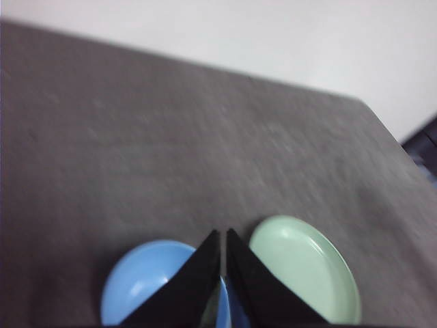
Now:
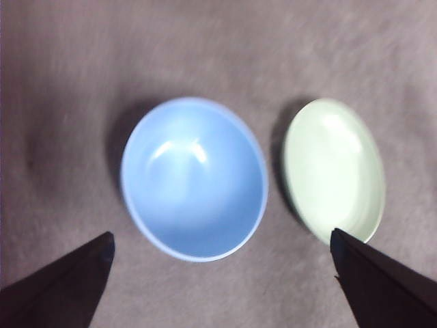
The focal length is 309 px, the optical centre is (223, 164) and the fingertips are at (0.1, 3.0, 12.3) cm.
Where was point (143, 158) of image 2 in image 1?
[121, 299]
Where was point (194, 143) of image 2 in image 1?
[165, 279]
